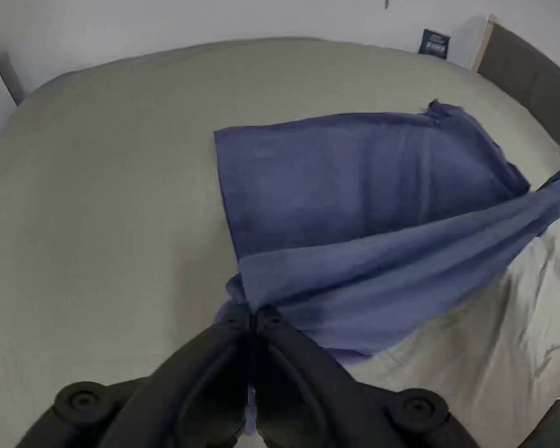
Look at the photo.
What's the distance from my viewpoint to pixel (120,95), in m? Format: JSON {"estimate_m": 0.415}
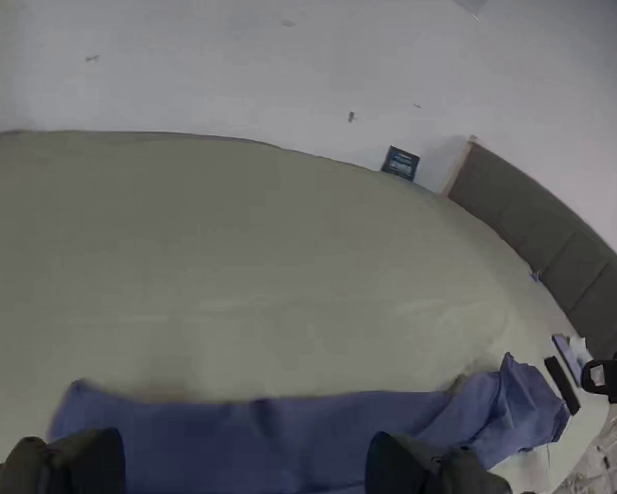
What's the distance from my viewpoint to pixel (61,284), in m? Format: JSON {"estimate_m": 0.260}
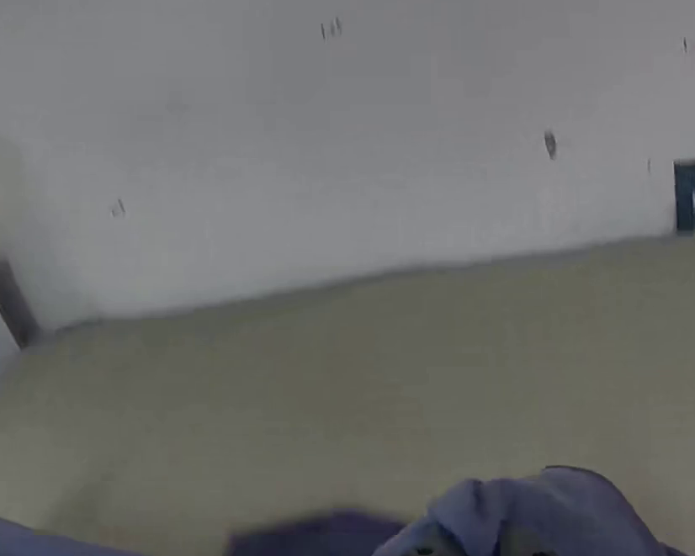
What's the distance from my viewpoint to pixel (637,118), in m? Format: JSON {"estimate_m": 0.675}
